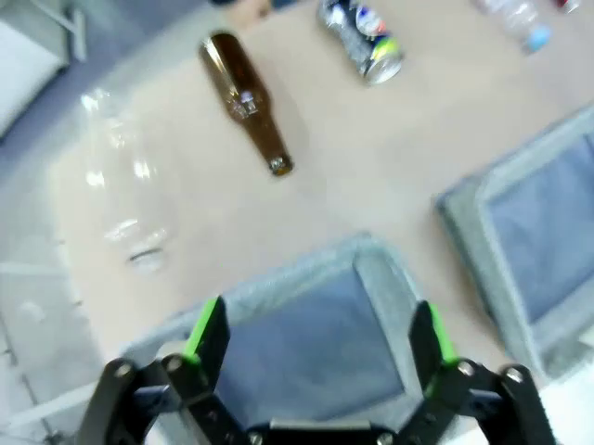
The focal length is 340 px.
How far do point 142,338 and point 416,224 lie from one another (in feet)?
0.991

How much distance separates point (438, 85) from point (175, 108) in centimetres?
33.3

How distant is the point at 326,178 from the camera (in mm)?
367

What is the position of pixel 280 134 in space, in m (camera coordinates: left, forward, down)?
(0.020, 0.379, -0.107)

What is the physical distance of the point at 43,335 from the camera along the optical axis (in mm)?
1422

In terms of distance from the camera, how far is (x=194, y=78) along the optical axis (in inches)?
16.01

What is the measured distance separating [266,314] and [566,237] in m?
0.366

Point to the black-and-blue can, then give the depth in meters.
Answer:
(371, 42), 0.318 meters

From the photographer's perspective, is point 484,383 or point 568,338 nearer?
point 484,383

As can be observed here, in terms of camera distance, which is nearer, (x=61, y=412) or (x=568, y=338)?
(x=568, y=338)

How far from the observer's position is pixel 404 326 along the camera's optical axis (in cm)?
31.5

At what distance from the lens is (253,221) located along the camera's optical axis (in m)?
0.379

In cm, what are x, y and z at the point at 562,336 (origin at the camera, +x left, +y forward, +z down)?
(-30.4, 28.5, 12.6)

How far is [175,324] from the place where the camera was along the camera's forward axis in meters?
0.293

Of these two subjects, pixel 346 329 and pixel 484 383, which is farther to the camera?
pixel 346 329

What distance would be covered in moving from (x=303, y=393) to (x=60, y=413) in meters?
1.851

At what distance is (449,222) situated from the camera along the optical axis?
1.025ft

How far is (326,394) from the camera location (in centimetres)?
34.8
